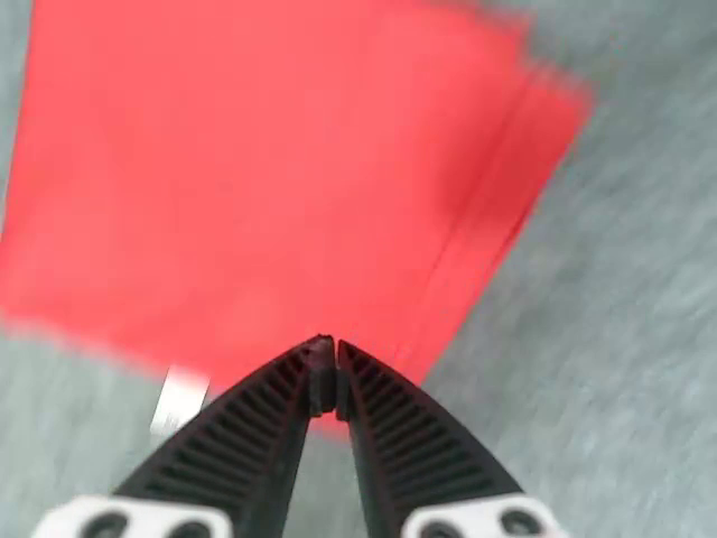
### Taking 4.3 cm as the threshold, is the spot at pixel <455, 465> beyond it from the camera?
Yes.

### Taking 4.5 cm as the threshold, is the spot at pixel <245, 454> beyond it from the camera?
Yes.

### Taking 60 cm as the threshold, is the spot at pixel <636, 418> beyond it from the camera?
No.

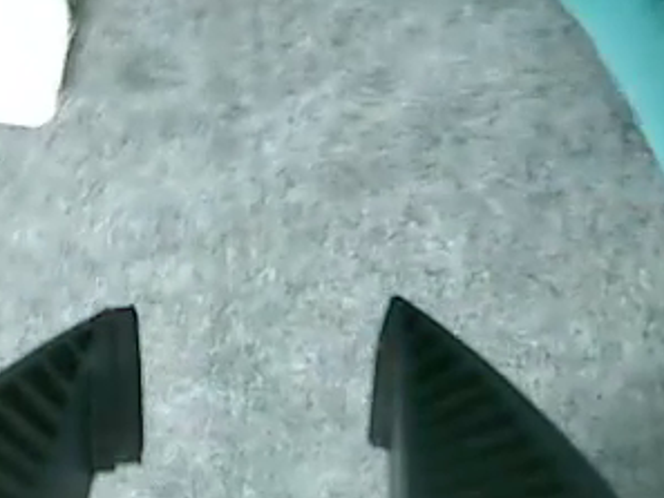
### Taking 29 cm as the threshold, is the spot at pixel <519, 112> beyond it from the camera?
No.

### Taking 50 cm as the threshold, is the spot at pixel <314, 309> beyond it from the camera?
No.

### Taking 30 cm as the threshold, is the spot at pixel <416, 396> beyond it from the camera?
No.

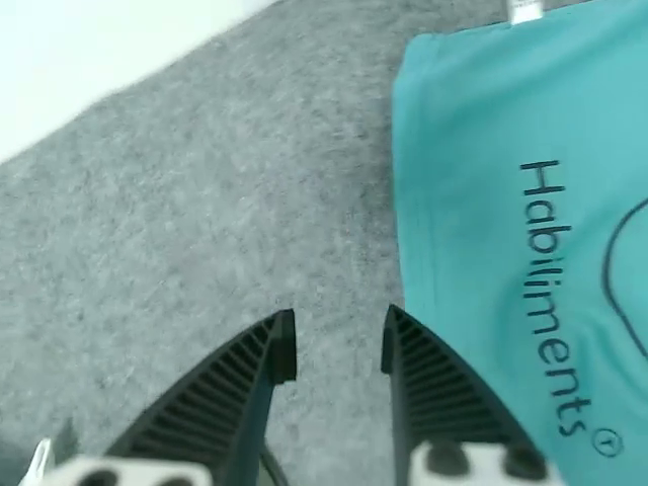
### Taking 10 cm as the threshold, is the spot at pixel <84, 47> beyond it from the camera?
Yes.

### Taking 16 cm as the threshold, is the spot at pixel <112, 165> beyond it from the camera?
Yes.

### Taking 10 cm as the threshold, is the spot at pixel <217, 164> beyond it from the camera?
Yes.

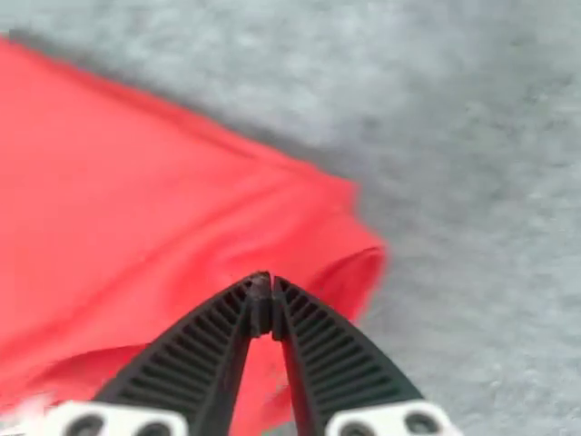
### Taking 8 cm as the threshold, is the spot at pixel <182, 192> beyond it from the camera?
Yes.

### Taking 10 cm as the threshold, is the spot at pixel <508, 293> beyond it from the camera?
Yes.

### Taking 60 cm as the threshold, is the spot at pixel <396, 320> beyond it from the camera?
No.

